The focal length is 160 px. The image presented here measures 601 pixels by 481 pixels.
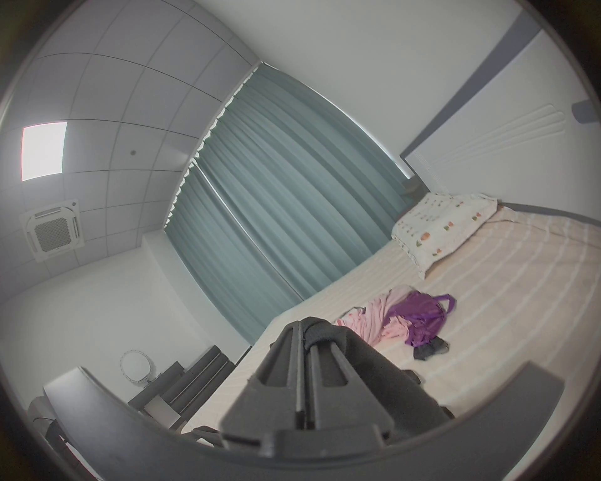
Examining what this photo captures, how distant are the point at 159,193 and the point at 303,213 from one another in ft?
7.648

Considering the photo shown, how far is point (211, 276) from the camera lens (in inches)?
95.33

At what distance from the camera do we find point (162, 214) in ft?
7.880

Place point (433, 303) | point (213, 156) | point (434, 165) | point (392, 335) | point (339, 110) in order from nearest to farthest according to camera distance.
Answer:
1. point (433, 303)
2. point (392, 335)
3. point (434, 165)
4. point (339, 110)
5. point (213, 156)

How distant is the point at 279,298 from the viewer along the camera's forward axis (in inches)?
80.38

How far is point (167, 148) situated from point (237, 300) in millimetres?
2383

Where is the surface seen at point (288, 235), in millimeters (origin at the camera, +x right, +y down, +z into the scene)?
(-124, -57, 1781)

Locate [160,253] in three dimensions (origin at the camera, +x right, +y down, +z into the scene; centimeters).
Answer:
(-253.2, 23.4, 236.1)

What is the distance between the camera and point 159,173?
1.730 metres

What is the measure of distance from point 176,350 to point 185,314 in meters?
0.630

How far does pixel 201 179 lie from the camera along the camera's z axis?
6.707ft

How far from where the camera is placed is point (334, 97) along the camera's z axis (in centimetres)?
111.0

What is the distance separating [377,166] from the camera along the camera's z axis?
4.427ft

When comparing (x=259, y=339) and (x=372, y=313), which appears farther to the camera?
(x=259, y=339)

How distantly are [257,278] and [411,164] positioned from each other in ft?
6.739

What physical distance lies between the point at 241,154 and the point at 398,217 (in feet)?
6.058

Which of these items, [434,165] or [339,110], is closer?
[434,165]

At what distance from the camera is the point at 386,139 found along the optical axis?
1049 mm

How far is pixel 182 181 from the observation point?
7.201 feet

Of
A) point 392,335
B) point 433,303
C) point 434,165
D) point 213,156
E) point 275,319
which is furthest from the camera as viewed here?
point 213,156

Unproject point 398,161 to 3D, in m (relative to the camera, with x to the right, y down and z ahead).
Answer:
(0.840, -0.678, 1.164)

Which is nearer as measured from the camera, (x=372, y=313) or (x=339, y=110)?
(x=372, y=313)

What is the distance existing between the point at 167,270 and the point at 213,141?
7.334ft
